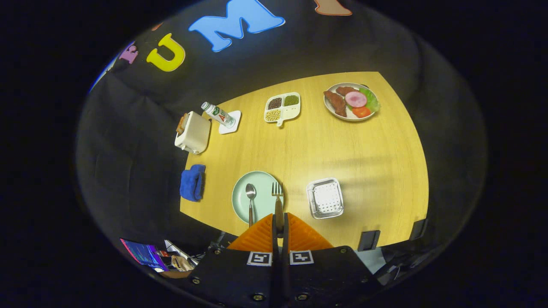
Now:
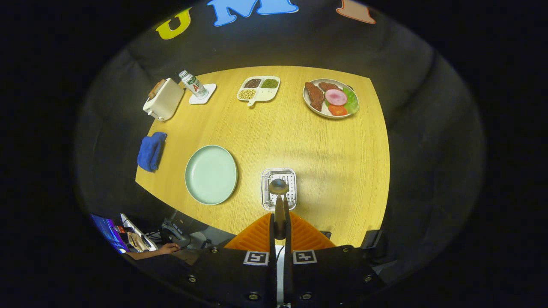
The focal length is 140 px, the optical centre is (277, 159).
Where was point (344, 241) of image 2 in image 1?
[392, 237]
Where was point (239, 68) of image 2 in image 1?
[257, 90]
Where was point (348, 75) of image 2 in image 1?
[359, 74]
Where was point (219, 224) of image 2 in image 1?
hidden
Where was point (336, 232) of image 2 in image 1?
[385, 230]
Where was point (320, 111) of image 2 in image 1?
[346, 116]
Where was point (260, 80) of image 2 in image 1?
[281, 99]
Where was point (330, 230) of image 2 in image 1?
[379, 228]
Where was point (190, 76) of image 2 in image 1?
[213, 107]
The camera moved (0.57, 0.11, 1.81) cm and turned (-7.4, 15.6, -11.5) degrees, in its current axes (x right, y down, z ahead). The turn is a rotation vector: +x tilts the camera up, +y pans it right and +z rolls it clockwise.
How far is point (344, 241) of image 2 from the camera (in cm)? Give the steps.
In image 1: (392, 237)
Lens distortion: too large to triangulate
Estimated depth ~ 31.0 cm
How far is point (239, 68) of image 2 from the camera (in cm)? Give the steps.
In image 1: (257, 90)
Lens distortion: too large to triangulate
Estimated depth ~ 58.3 cm
